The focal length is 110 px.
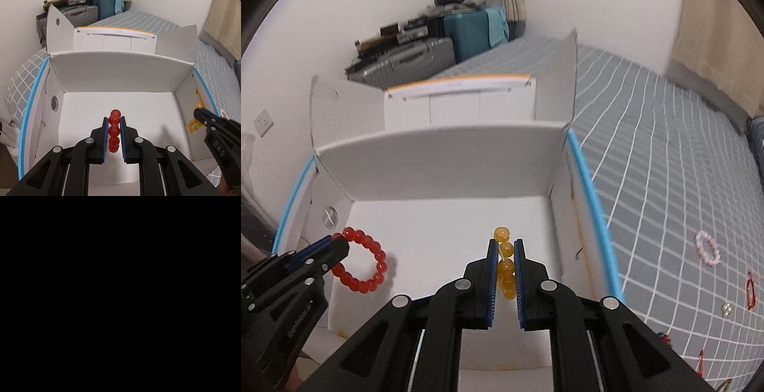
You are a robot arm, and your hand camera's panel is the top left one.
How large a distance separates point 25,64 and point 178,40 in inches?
22.31

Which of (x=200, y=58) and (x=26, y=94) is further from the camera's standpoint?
(x=200, y=58)

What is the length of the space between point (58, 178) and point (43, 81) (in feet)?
0.491

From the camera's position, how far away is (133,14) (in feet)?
2.575

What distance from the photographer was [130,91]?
27.8 centimetres

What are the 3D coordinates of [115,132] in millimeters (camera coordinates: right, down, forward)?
(-5, 37, 111)

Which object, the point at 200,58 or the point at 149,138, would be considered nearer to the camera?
the point at 149,138

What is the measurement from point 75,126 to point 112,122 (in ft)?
0.443

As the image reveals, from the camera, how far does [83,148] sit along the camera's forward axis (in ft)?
0.215

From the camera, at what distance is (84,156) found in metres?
0.058

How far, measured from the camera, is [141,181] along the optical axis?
0.147ft

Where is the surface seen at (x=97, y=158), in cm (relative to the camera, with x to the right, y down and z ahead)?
(-1.5, 4.1, 6.2)

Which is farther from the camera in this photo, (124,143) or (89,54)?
(89,54)

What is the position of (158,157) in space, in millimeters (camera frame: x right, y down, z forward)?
(28, 43, 63)

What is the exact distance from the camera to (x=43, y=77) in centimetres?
13.6

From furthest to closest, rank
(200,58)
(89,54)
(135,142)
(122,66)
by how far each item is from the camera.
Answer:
(200,58), (122,66), (89,54), (135,142)

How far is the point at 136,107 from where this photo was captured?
10.22 inches

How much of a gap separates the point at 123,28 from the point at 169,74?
267 mm

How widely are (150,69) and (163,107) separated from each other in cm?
11.4

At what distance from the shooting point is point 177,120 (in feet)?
0.842

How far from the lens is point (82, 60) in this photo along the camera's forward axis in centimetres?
17.8

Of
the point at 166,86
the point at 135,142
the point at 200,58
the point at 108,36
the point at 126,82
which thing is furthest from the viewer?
the point at 200,58

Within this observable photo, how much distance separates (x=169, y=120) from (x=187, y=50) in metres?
0.201
